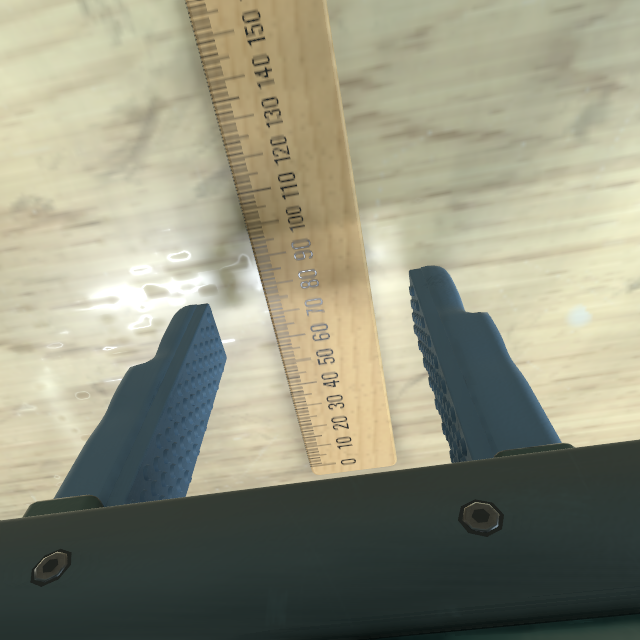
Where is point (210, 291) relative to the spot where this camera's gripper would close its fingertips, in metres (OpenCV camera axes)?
(-0.034, -0.008, 0.017)

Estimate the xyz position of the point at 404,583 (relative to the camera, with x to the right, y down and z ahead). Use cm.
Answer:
(0.8, 2.6, 5.2)

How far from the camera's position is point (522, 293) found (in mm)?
169

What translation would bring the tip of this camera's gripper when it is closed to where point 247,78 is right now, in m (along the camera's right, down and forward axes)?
(-0.017, -0.062, -0.018)

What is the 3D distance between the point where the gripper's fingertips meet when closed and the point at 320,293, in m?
0.015

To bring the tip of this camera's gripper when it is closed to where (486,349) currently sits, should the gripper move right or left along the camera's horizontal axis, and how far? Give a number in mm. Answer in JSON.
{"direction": "right", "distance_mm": 36}

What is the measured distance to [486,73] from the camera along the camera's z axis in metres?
0.137

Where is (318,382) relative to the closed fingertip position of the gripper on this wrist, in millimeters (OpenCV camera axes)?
(1, 23, 31)

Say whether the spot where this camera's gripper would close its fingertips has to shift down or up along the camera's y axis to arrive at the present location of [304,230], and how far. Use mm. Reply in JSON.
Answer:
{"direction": "up", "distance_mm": 26}

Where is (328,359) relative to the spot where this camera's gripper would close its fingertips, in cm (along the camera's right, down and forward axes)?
(0.5, 1.5, 2.6)

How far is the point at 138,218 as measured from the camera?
0.157m

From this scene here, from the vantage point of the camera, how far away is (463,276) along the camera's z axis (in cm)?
16.6

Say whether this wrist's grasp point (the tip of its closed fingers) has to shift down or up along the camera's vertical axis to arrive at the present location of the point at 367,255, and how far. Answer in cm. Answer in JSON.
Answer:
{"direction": "up", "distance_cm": 1.9}

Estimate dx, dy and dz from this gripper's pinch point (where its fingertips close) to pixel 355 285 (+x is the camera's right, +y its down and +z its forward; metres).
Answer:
(0.013, -0.010, 0.012)

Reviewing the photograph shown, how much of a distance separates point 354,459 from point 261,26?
149mm

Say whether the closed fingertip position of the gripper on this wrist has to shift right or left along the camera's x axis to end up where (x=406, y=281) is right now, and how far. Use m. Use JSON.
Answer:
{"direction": "right", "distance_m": 0.030}

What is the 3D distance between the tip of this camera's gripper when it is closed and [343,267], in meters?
0.020

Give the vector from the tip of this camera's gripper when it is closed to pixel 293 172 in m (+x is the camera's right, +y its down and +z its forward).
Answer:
(-0.006, -0.040, -0.006)

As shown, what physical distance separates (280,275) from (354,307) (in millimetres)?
26

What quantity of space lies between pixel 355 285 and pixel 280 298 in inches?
0.96
